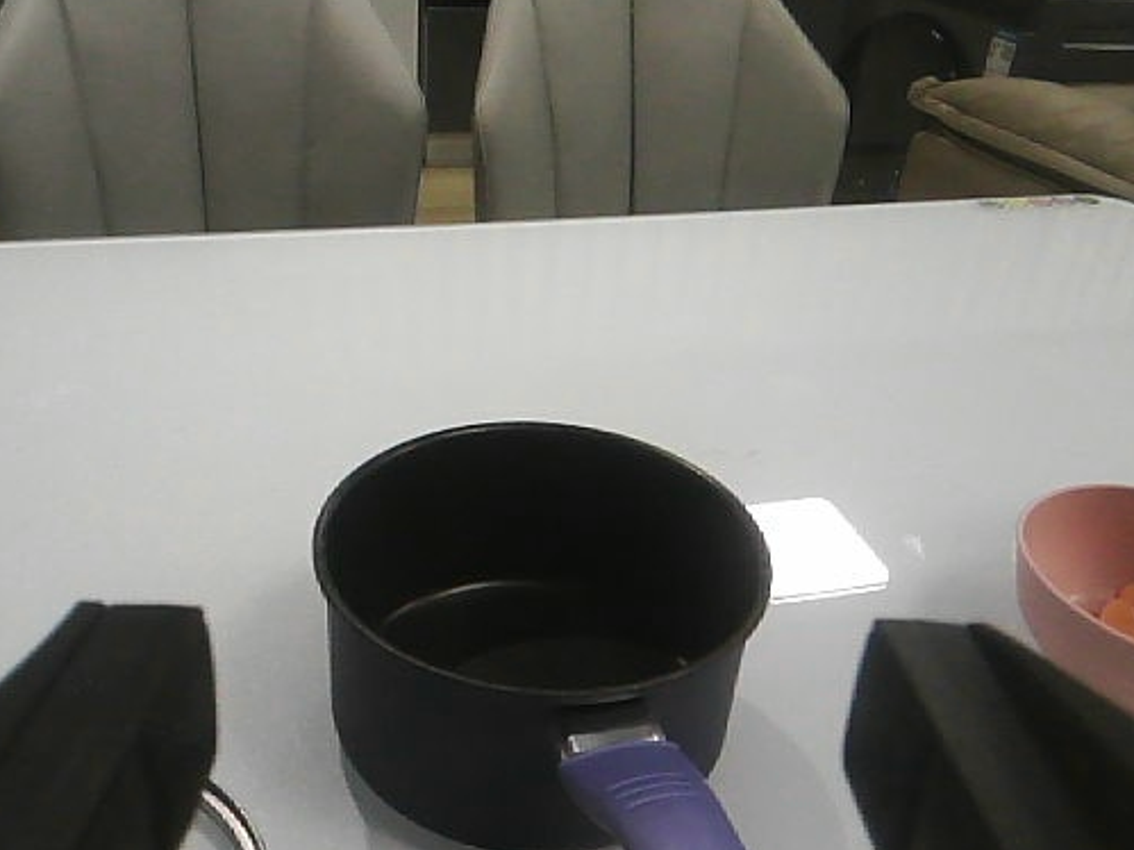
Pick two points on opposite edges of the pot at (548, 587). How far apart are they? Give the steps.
True span ≈ 13.7 cm
Edges: (353, 763), (727, 713)
Span in the image = √((727 − 353)² + (763 − 713)²) = 377 px
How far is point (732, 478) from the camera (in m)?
0.622
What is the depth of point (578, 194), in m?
1.400
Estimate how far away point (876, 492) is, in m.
0.620
